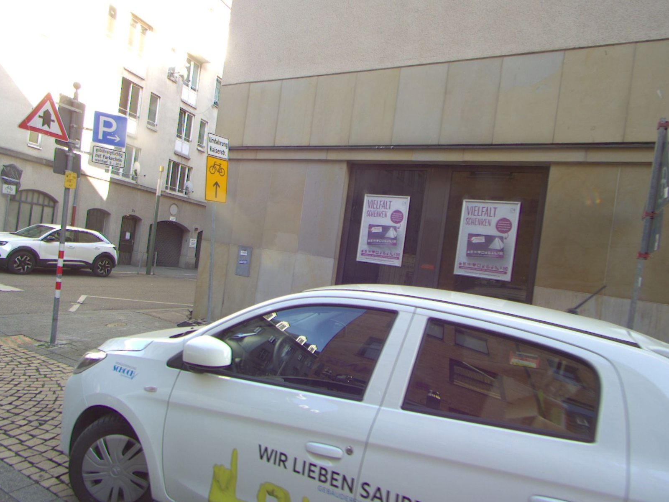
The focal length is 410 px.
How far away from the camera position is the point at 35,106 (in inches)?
189

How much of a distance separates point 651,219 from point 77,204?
1830 cm

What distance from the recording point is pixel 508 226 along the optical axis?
4.79 meters

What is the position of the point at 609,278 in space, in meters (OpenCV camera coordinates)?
(2.73, 0.27, 4.20)

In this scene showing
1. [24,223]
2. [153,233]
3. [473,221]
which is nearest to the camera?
[473,221]

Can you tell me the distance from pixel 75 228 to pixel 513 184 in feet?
55.8

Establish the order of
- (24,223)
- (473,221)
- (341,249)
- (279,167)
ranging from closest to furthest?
(473,221) → (341,249) → (279,167) → (24,223)

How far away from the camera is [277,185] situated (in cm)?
607

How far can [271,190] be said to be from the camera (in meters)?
6.11

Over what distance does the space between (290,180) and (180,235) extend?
18258 mm

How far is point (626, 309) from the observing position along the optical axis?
411cm

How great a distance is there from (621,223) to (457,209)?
1612mm

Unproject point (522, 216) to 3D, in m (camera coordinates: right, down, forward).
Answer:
(2.10, -0.37, 4.70)

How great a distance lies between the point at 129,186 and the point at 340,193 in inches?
629

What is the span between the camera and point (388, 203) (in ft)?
17.8

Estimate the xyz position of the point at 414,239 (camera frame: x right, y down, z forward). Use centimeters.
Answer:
(101, -14, 525)

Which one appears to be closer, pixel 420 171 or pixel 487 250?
pixel 487 250

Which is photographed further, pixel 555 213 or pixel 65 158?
pixel 65 158

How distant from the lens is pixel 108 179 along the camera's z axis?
56.9 ft

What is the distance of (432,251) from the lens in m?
5.10

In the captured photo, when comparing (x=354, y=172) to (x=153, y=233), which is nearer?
(x=354, y=172)

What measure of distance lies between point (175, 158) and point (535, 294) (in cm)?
1988

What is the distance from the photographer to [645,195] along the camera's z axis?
4.13 metres
